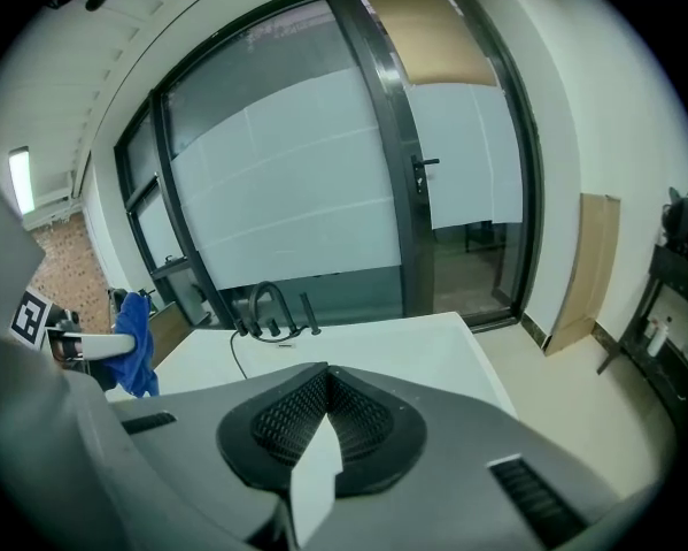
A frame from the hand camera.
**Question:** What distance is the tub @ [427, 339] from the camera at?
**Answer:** ~588 millimetres

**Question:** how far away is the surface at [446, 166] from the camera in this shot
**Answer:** ~749 millimetres

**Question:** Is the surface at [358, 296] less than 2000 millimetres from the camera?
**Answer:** yes

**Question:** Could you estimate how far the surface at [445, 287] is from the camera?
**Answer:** ~1083 millimetres

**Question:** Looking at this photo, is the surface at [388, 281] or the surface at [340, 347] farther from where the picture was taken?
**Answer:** the surface at [388, 281]

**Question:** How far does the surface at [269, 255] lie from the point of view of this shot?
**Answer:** ~1110 millimetres

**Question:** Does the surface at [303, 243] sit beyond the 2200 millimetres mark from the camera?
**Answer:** no

